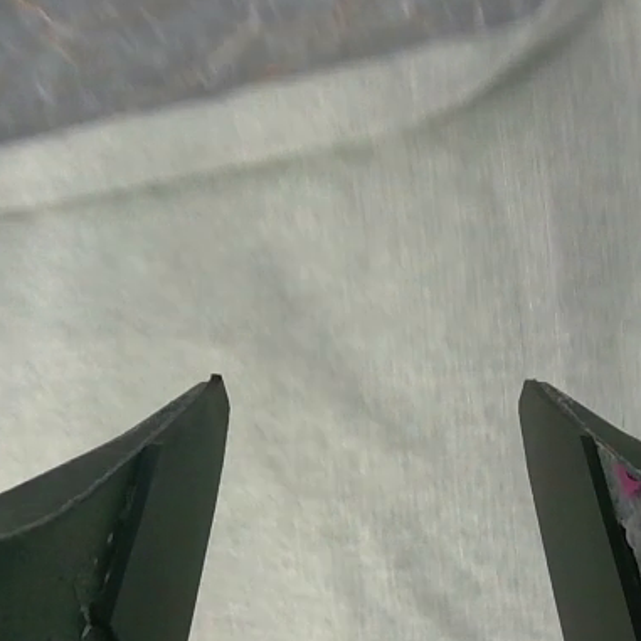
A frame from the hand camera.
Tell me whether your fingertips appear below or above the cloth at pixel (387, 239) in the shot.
below
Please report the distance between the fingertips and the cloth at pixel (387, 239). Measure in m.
0.175
